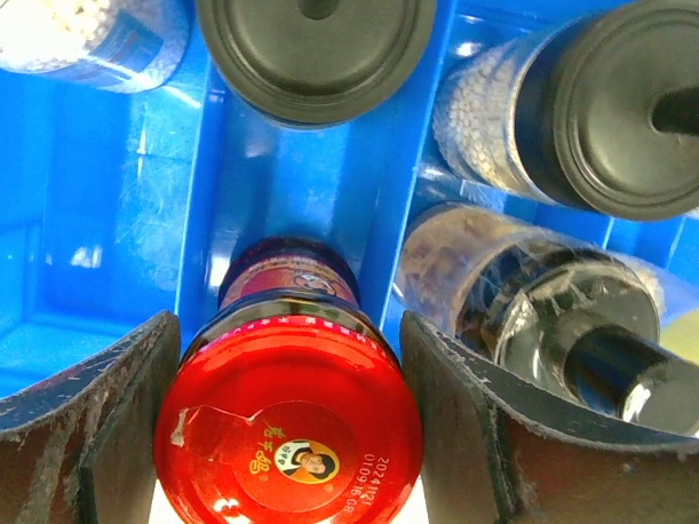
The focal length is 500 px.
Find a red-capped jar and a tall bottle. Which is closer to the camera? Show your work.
Red-capped jar: pixel (290, 433), depth: about 9.5 cm
Tall bottle: pixel (542, 301), depth: about 14.4 cm
Comparison: 9.5 < 14.4
Closer: red-capped jar
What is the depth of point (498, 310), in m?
0.148
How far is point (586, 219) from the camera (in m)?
0.210
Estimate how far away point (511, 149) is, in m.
0.162
